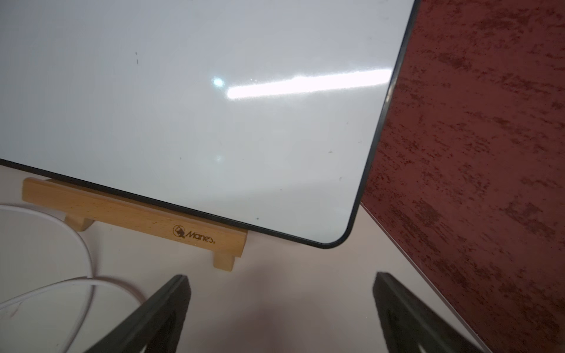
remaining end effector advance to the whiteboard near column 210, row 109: 11.8 cm.
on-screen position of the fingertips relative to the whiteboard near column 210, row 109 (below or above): Below.
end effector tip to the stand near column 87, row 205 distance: 18.1 cm.
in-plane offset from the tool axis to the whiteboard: Left: 6.2 cm; up: 5.7 cm.
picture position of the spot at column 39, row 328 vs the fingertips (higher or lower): Lower.
